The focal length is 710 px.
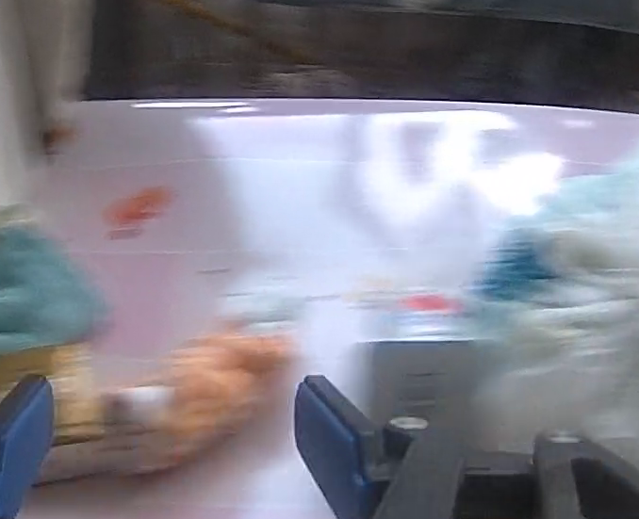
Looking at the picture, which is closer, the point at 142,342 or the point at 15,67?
the point at 142,342

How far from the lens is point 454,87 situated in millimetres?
1652

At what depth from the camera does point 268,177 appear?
0.536m

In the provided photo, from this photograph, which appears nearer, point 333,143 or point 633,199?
point 633,199

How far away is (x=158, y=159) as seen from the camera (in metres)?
0.552

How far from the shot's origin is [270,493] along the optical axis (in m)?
0.324

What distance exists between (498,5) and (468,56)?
174 mm

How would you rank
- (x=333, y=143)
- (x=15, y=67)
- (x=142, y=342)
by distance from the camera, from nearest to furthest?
1. (x=142, y=342)
2. (x=15, y=67)
3. (x=333, y=143)

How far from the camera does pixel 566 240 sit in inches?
13.60

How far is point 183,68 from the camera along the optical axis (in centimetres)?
165.8

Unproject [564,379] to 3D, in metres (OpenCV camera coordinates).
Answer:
(0.105, 0.051, 0.285)

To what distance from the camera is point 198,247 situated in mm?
468

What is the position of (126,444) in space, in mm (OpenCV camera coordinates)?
(-82, 82, 296)

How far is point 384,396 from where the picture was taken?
0.317 metres

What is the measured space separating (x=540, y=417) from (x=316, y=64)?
1464mm

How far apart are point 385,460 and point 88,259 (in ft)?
1.280

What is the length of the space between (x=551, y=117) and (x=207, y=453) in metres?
0.453

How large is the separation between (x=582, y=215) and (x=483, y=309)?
76 mm

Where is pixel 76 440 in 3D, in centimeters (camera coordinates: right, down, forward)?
(-10.9, 8.5, 30.4)

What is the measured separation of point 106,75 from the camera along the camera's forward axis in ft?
2.900

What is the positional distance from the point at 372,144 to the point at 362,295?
184mm

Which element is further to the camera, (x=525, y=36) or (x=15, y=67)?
(x=525, y=36)

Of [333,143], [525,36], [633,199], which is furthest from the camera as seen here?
[525,36]
